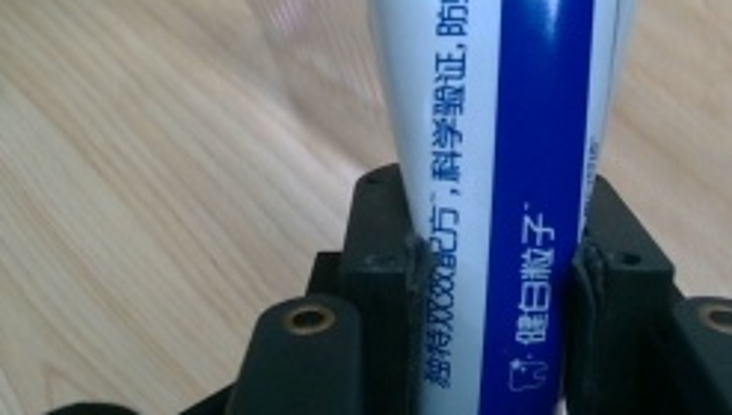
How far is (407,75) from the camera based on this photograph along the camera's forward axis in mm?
75

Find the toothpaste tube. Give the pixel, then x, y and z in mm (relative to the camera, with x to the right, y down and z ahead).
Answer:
(505, 102), at (16, -12, 72)

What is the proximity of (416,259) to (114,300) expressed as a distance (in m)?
0.198

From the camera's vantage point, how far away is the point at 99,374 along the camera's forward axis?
23.8 cm

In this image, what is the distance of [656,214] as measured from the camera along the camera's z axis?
22.3 cm

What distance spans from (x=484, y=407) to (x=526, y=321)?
0.012 meters

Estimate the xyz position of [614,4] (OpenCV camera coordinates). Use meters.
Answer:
(0.028, -0.023, 0.070)

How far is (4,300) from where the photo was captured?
0.256 m

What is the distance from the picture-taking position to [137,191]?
0.265m

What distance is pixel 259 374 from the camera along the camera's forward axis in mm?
63

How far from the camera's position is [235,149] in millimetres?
265

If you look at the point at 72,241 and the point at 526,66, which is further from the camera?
the point at 72,241

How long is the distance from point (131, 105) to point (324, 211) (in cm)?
10.2

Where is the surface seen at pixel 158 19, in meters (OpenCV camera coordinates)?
(-0.095, -0.087, 0.301)

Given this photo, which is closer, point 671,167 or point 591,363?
point 591,363

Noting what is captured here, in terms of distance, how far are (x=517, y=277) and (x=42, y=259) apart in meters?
0.233

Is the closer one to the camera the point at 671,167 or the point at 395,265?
the point at 395,265

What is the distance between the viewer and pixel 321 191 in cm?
25.1
